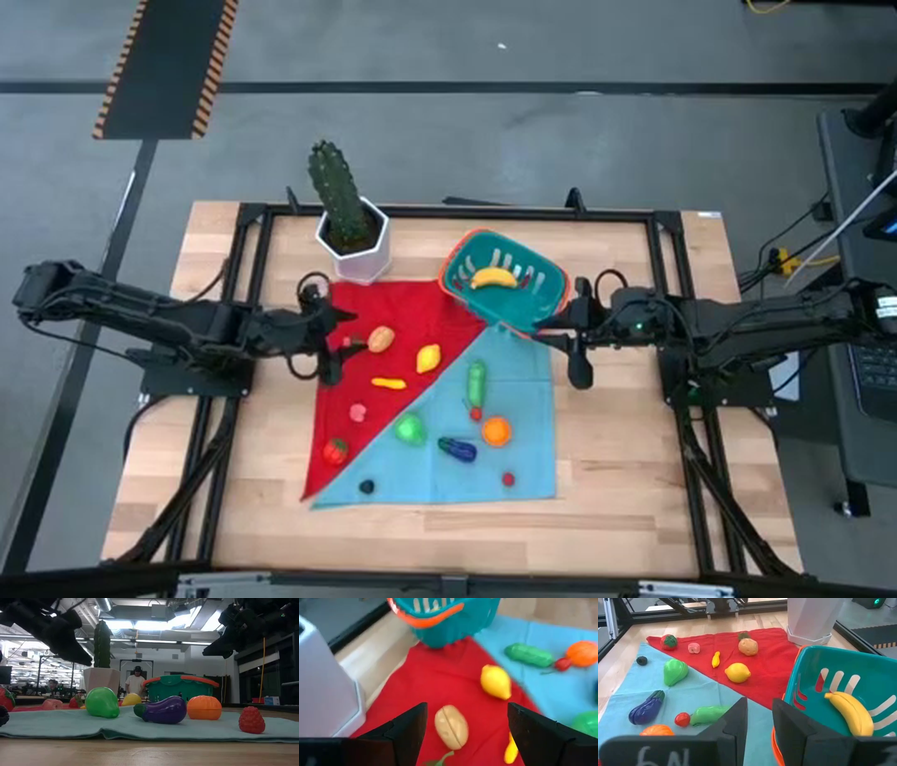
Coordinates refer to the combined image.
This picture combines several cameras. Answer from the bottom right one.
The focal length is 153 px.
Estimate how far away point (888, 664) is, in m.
0.243
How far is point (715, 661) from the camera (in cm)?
38.1
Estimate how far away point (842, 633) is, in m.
0.462
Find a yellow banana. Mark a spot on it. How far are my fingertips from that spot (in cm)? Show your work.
Where the fingertips would meet: at (762, 708), depth ≈ 10.9 cm
Yellow banana: at (850, 712), depth ≈ 24.6 cm
Ahead = object depth - fingertip depth = 24.6 - 10.9 = 13.7 cm
Right of the fingertips ≈ 15.8 cm
Down from the fingertips ≈ 3.1 cm
Straight-line distance = sqrt(ahead^2 + right^2 + down^2) = sqrt(13.7^2 + 15.8^2 + 3.1^2) = 21.1 cm
